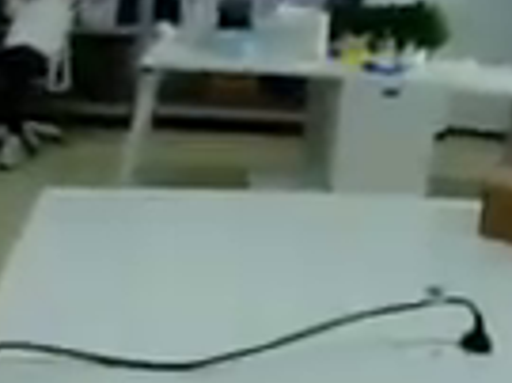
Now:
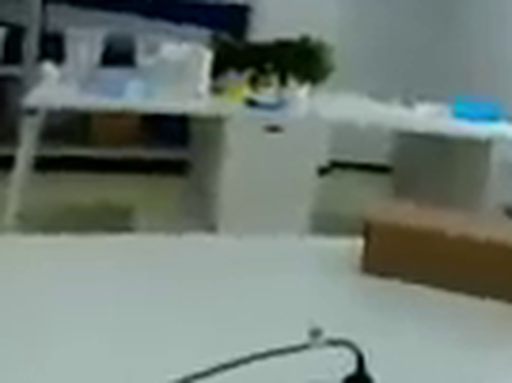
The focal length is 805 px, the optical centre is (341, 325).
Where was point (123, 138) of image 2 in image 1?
[240, 98]
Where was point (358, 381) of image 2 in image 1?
[476, 339]
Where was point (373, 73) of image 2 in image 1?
[488, 40]
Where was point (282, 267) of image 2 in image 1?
[400, 227]
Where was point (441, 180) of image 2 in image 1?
out of view
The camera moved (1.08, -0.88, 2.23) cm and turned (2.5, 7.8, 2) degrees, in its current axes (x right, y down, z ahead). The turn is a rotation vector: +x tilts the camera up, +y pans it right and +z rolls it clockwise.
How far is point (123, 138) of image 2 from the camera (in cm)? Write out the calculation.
In image 1: (240, 98)
Lens distortion: too large to triangulate
Estimated depth ≈ 545.8 cm
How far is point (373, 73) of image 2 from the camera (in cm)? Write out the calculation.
In image 1: (488, 40)
Lens distortion: too large to triangulate
Estimated depth ≈ 635.5 cm
